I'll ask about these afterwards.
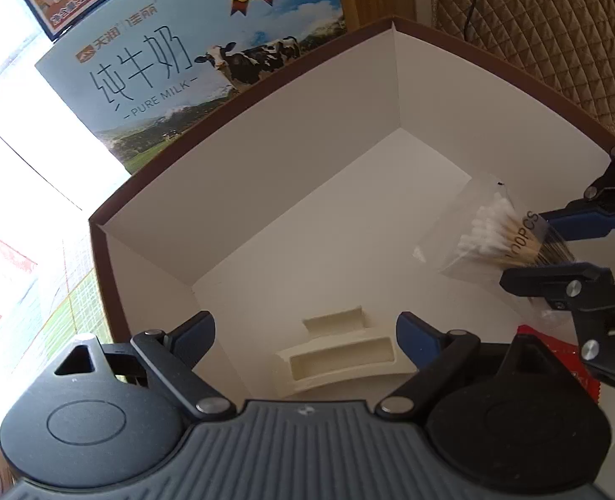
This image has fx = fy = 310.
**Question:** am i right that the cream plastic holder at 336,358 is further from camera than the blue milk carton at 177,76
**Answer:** No.

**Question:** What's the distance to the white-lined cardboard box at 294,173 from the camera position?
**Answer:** Approx. 9.3 in.

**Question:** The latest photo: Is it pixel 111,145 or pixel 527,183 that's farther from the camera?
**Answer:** Pixel 111,145.

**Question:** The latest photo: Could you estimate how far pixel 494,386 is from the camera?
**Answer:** Approx. 2.4 in.

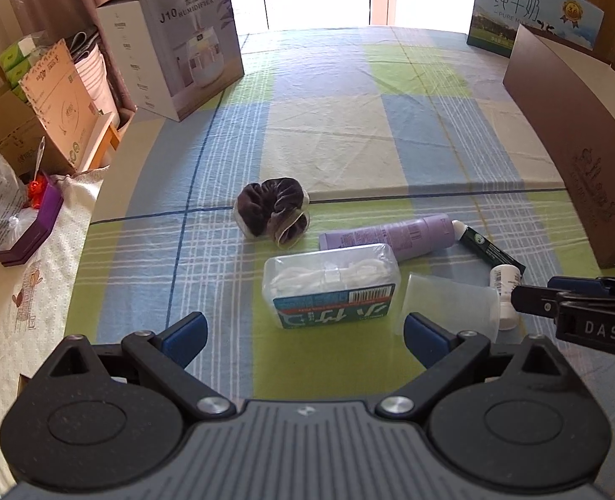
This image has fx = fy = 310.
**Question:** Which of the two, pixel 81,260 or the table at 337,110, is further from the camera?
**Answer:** The table at 337,110.

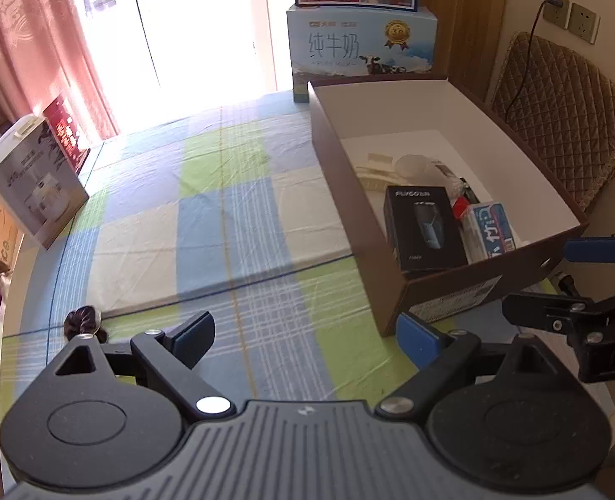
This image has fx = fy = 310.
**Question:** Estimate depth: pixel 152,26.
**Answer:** Approx. 44.6 in.

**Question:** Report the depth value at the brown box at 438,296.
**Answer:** Approx. 9.9 in.

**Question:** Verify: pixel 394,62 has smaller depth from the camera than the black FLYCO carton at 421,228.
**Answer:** No.

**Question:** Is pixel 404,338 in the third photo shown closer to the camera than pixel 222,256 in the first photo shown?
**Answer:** Yes.

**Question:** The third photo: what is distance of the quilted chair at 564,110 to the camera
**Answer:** Approx. 20.1 in.

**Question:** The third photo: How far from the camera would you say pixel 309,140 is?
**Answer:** Approx. 20.5 in.

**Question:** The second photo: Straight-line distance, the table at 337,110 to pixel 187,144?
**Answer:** Approx. 7.4 in.

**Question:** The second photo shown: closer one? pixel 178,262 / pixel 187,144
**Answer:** Pixel 178,262.

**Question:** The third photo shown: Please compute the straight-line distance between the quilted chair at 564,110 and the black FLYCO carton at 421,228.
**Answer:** Approx. 23.7 in.

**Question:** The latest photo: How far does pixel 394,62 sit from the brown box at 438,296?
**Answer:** Approx. 18.1 in.

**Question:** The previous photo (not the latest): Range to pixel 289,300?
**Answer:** Approx. 7.5 in.

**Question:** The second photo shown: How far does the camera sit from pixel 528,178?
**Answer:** Approx. 11.6 in.

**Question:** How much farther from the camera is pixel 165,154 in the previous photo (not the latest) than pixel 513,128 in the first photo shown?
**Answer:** 7.3 in.

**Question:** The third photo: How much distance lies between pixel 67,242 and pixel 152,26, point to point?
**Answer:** Approx. 53.5 in.

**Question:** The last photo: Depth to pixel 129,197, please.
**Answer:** Approx. 18.4 in.

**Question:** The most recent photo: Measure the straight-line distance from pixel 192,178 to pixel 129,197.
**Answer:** Approx. 4.7 in.

